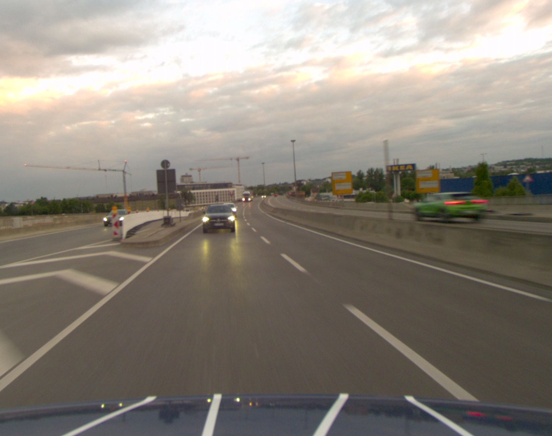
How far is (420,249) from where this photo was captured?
11858mm

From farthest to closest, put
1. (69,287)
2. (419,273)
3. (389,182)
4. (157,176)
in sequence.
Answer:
(157,176), (389,182), (419,273), (69,287)

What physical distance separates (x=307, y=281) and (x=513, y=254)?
408cm

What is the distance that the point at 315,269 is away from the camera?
1027 centimetres

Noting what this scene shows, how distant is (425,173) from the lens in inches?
2372

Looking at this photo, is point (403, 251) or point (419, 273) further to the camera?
point (403, 251)

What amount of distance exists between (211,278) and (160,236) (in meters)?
8.23

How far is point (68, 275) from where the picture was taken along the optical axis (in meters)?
8.85

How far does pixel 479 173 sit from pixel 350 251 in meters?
79.6

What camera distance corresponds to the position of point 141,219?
101 feet

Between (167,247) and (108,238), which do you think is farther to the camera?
(108,238)

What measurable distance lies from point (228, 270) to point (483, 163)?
280ft

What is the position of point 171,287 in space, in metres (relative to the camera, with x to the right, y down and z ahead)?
(-2.23, 1.44, 7.54)

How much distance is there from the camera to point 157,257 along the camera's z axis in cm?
1195

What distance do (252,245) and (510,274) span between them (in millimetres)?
9817

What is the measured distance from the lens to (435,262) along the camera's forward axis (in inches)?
406

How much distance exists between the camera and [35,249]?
14808mm

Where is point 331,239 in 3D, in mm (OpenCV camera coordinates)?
(2381, 993, 18088)

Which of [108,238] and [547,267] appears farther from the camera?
[108,238]

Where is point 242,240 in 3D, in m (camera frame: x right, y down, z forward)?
(-1.83, 1.11, 18.87)

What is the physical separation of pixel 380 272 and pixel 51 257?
10.6 metres

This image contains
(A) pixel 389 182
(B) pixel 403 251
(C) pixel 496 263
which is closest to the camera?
(C) pixel 496 263

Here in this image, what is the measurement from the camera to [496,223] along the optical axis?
57.6ft
